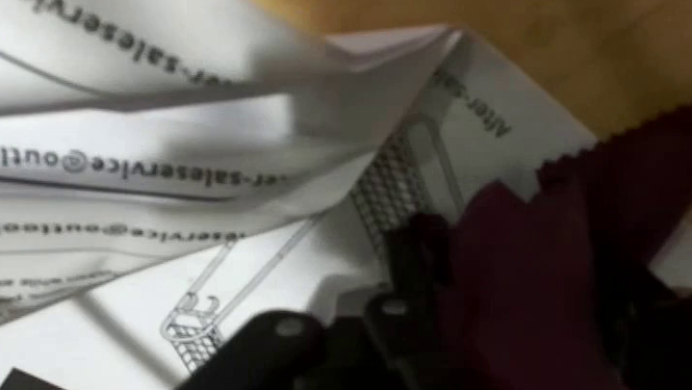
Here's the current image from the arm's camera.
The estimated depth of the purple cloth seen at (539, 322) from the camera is 16 cm.
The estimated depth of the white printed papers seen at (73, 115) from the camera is 15 cm.
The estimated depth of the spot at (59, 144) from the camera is 15 cm.
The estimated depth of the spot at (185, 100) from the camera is 15 cm.
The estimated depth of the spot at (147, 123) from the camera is 15 cm.
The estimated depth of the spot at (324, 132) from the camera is 15 cm.
